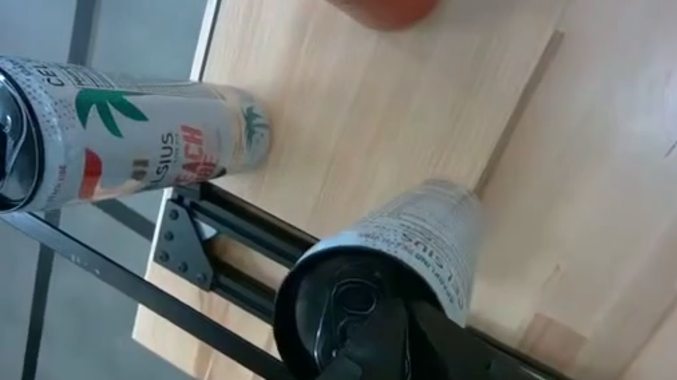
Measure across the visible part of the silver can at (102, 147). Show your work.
Real size ≈ 5.0 cm
Endpoints: (102, 74), (102, 198)
Size in pixels = 198 − 74 = 124 px
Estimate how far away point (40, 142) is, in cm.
14.6
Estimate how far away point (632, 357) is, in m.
0.29
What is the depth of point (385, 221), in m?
0.14
